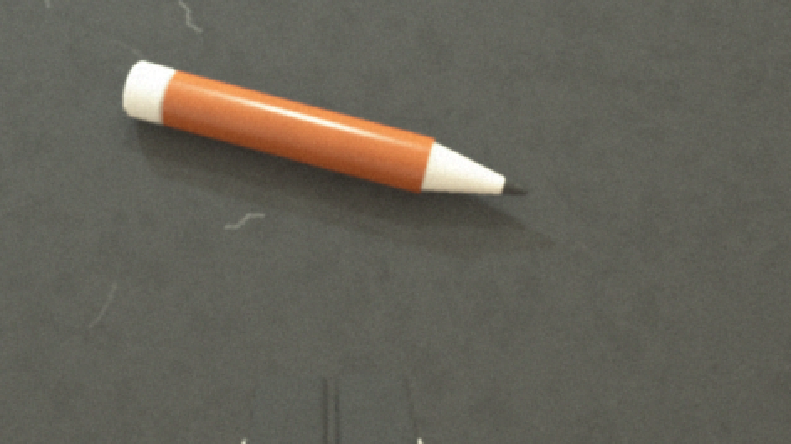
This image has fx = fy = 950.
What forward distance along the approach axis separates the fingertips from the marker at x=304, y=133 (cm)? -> 15.4 cm
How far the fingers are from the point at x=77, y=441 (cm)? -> 13.9 cm
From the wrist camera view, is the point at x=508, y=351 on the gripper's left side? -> no
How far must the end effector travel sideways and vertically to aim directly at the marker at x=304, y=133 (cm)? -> 0.7 cm to the left and 0.7 cm up
